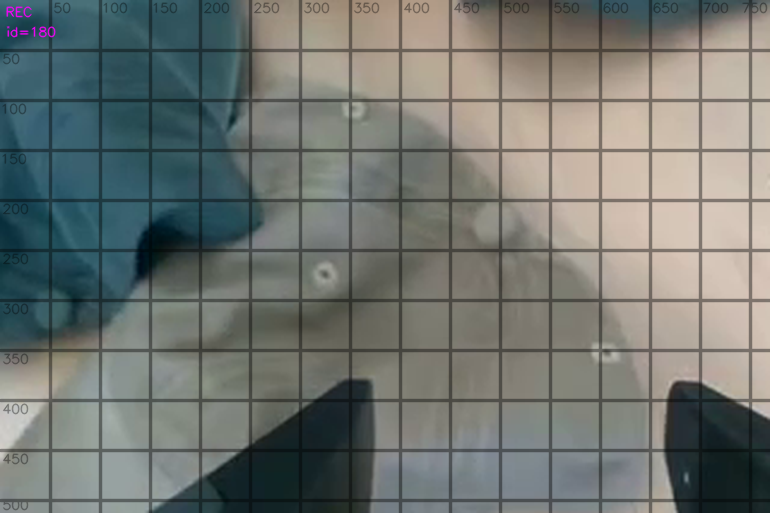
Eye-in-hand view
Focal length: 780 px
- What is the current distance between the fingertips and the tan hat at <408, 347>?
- 13.7 cm
